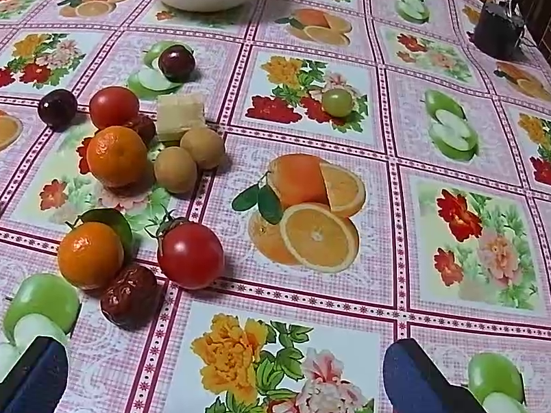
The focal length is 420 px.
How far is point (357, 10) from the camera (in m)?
0.426
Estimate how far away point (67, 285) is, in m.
0.210
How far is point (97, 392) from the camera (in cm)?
17.7
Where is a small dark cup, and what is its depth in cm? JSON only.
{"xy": [497, 31], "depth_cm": 37.7}
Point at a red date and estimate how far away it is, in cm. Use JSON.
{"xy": [130, 296], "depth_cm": 19.1}
